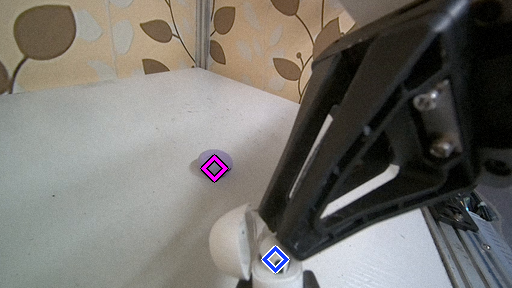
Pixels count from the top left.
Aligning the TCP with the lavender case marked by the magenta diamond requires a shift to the left.
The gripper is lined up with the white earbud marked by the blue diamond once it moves 0.00 m to the left and 0.02 m up.
